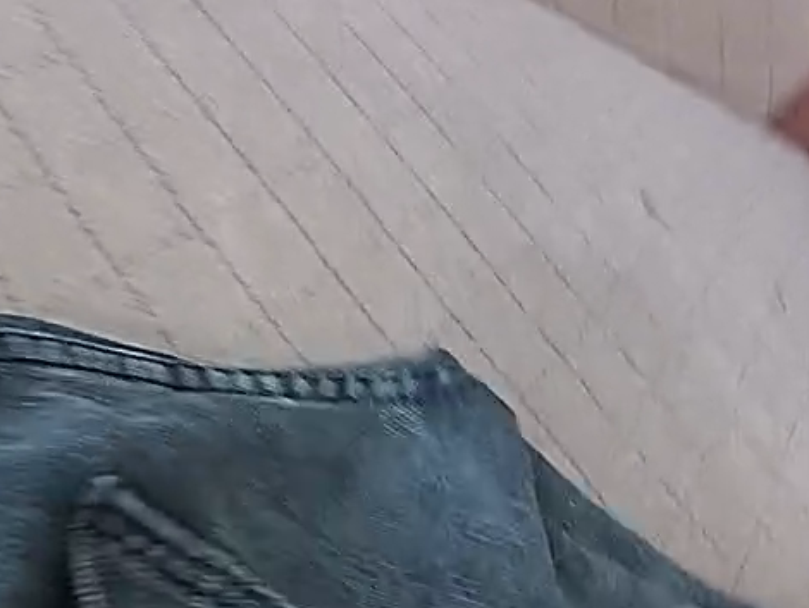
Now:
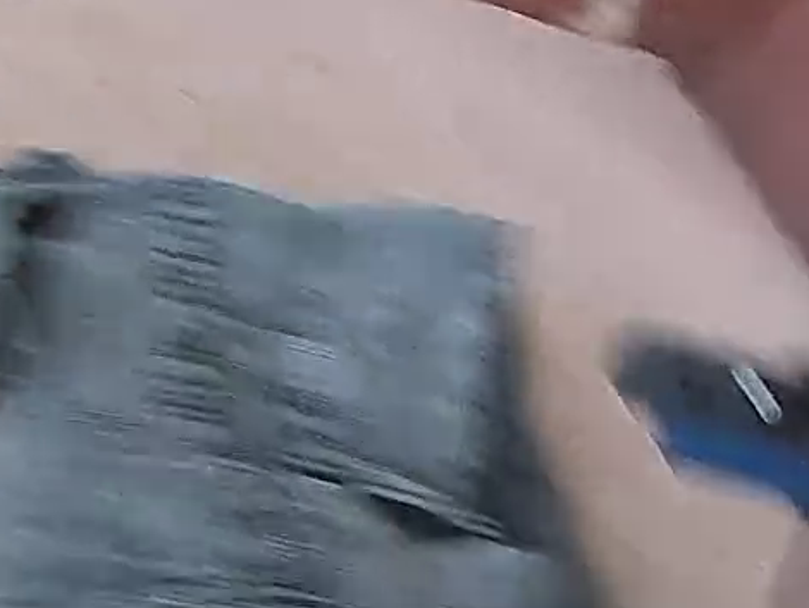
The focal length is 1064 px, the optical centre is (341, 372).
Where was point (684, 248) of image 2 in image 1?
out of view
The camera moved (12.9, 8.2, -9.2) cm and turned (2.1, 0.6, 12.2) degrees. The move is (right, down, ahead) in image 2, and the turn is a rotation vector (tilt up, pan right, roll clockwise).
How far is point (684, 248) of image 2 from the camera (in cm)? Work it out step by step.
Same point in image 1: out of view, so can't triangulate
Estimated depth: about 61.2 cm
